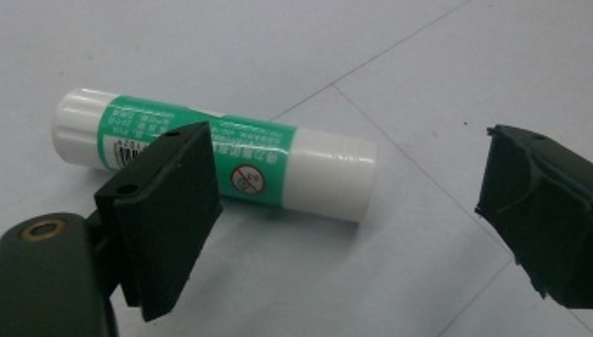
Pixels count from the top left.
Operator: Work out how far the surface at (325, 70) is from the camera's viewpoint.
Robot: ~158 millimeters
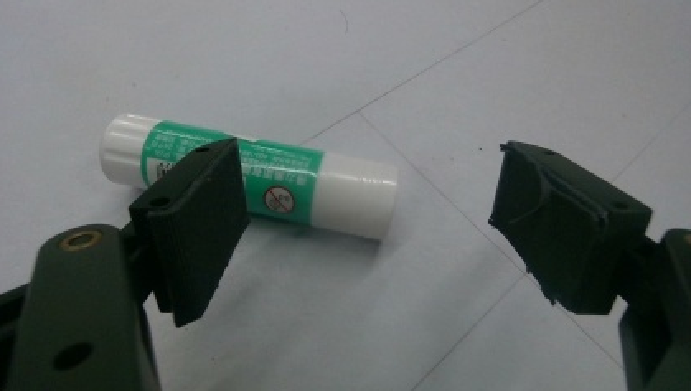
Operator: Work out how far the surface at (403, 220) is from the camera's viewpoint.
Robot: ~134 millimeters
